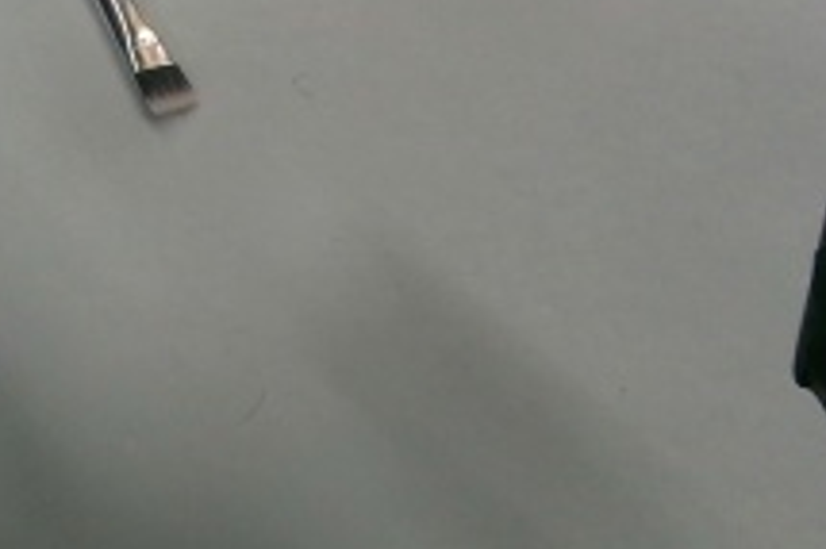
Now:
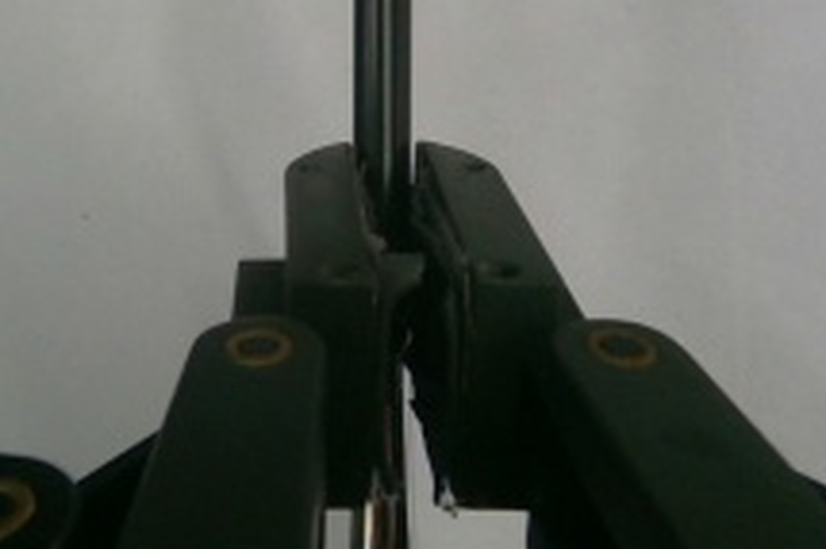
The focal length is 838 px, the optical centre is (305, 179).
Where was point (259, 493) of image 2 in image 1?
on the gripper
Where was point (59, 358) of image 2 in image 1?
out of view
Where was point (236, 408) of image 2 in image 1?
on the gripper
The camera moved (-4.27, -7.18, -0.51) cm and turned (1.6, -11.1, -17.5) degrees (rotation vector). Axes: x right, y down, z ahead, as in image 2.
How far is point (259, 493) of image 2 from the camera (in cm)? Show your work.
In image 1: it moves with the camera, so can't triangulate
Depth ≈ 5.5 cm
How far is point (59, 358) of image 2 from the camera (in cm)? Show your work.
In image 1: out of view, so can't triangulate
Depth ≈ 19.0 cm
